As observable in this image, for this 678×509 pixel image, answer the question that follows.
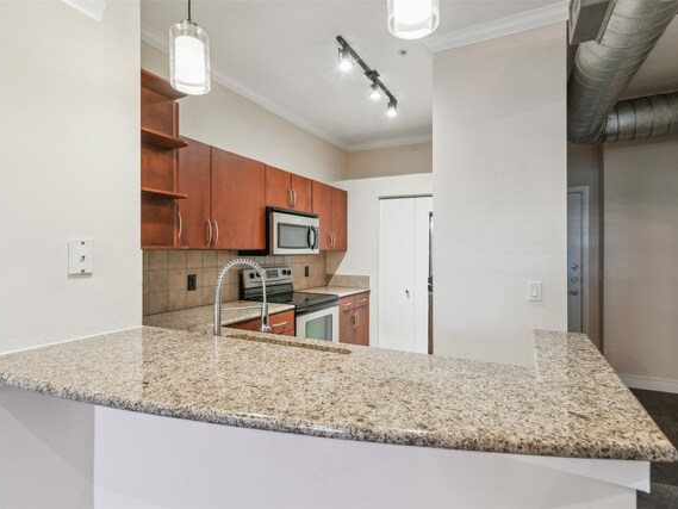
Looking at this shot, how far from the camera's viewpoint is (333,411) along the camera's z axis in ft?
2.22

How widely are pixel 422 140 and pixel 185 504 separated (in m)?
4.21

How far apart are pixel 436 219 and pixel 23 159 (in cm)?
204

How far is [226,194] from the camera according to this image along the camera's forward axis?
8.70ft

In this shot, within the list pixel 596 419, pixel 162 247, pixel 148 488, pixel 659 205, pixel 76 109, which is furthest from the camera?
pixel 659 205

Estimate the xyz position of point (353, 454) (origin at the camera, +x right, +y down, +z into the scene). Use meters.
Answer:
(0.04, 0.47, 0.85)

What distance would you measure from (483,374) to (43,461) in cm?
140

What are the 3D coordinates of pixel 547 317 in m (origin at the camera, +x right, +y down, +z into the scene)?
(1.23, 0.37, 2.06)

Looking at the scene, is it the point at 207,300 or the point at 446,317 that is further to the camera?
the point at 207,300

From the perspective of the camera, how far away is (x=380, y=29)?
2293mm

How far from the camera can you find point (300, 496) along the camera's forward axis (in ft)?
2.93

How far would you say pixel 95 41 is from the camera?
4.45 feet

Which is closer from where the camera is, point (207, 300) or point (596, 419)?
point (596, 419)

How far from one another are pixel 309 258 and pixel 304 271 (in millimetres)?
177

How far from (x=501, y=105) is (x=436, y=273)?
1132 millimetres

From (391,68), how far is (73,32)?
2137 millimetres

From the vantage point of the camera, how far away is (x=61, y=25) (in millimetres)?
1257

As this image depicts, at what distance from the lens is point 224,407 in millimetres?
709

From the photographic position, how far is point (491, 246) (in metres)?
2.21

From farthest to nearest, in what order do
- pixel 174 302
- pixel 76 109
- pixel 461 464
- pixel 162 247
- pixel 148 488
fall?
pixel 174 302 > pixel 162 247 > pixel 76 109 > pixel 148 488 > pixel 461 464

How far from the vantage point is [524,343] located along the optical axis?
7.01 ft

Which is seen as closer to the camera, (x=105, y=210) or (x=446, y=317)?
(x=105, y=210)

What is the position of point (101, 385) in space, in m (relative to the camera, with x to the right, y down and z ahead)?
(-0.55, 0.30, 0.85)
